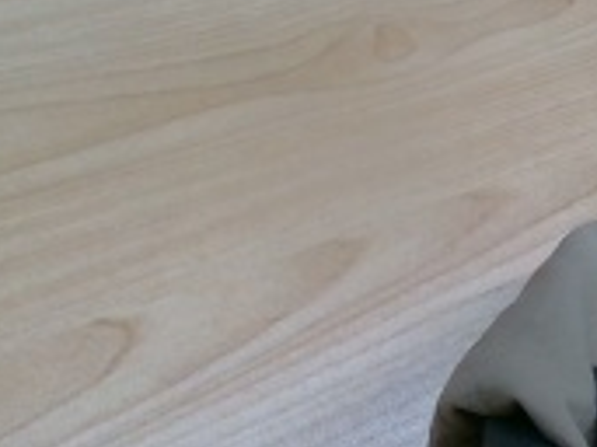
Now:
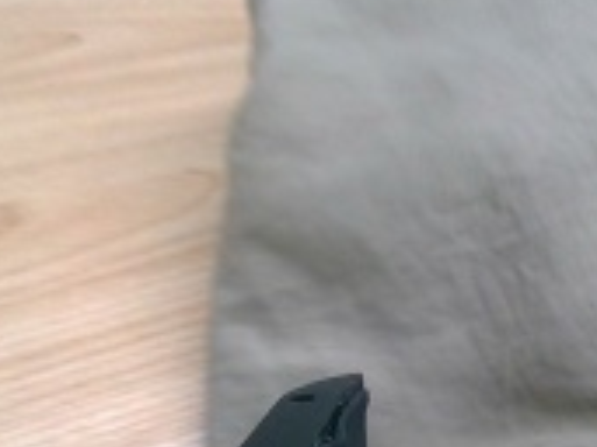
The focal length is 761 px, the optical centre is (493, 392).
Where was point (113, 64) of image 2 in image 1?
[4, 174]
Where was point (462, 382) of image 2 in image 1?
out of view
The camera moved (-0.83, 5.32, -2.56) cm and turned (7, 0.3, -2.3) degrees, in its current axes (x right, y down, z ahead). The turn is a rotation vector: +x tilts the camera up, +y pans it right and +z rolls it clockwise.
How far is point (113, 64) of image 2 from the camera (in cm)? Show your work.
Match in image 1: (4, 174)
Lens distortion: small
With the camera's turn undone = (4, 174) rotated by (-7, -0.3, 2.3) degrees = (19, 252)
Shift in y = 252 - 64 = 188 px
Pixels from centre = 252 - 392 = -140 px
Depth = (focal length * move down - pixels from centre * move ahead) / shift = (761 * 5.32 - (-140) * (-2.56)) / 188 = (4048.52 - 358.4) / 188 = 3690.12 / 188 = 19.6 cm
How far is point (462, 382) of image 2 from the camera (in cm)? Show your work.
Match in image 1: out of view, so can't triangulate
Estimated depth ~ 12.4 cm
